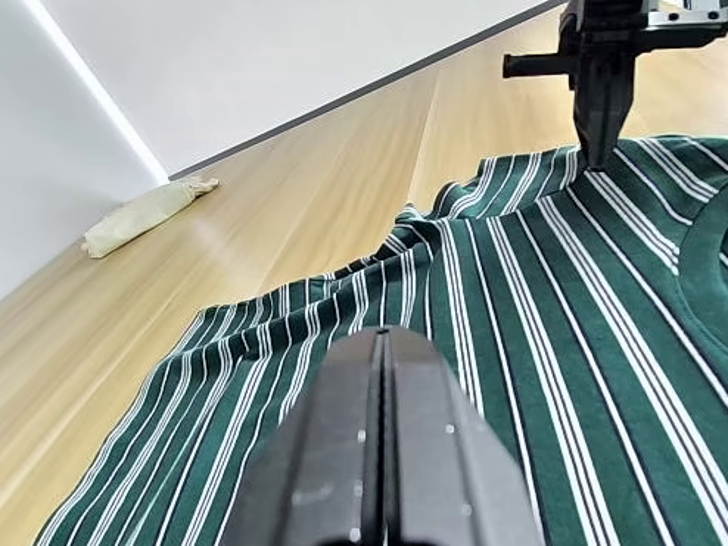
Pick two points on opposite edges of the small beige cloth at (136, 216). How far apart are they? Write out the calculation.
Actual size ≈ 20.3 cm
Opposite edges: (83, 248), (201, 178)
Apparent size = √((201 − 83)² + (248 − 178)²) = 137 px
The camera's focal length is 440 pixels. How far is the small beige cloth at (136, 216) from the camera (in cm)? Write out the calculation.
Distance = focal length × actual size / apparent size = 440 × 20.3 / 137 = 65.2 cm
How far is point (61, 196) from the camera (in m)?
0.81
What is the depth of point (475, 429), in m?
0.07
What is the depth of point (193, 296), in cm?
42.3
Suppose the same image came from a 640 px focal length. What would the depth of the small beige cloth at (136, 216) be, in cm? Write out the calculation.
Distance = focal length × actual size / apparent size = 640 × 20.3 / 137 = 94.8 cm
